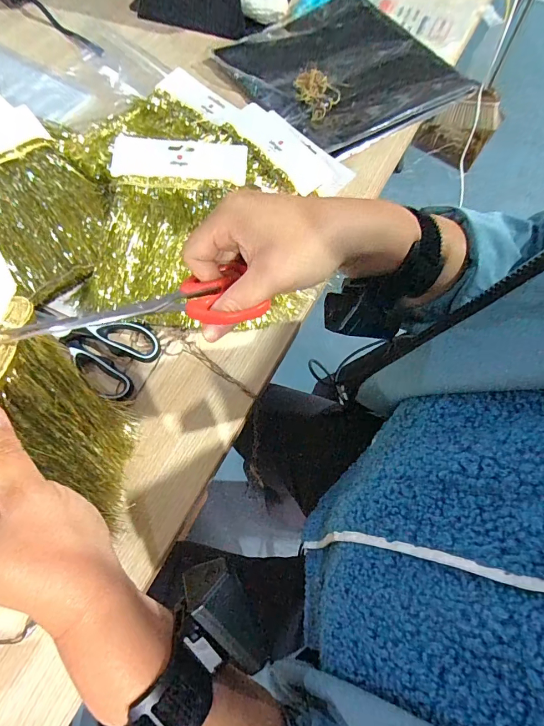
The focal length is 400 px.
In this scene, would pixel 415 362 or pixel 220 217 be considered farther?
pixel 415 362

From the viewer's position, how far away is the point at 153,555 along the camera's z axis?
35.4 centimetres

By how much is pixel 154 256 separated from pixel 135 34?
0.59 meters

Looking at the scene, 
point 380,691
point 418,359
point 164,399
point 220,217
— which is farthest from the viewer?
point 164,399

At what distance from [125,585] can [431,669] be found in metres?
0.16

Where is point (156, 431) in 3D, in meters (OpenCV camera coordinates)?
(-0.122, 0.073, 0.409)

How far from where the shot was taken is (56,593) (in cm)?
18.5

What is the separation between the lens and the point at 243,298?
0.843ft

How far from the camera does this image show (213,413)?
0.42m

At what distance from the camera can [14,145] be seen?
1.665 feet

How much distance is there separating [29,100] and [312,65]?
1.501 ft

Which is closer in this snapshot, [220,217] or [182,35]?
[220,217]

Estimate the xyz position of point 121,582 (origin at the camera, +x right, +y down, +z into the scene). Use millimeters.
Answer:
(-82, 118, 204)

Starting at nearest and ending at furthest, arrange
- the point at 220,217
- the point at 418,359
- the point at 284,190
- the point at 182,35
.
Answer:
1. the point at 220,217
2. the point at 418,359
3. the point at 284,190
4. the point at 182,35

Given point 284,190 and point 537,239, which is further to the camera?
point 284,190

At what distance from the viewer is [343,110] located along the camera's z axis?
2.065 feet

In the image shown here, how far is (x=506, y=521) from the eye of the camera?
18.7cm

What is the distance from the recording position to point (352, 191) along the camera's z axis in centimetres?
56.5

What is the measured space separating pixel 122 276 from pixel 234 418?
208 mm

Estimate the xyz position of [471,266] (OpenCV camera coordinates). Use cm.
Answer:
(14.7, -7.0, 31.1)

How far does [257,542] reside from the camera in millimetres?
1018

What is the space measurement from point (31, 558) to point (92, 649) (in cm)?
5.6

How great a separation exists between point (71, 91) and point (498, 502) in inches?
32.03
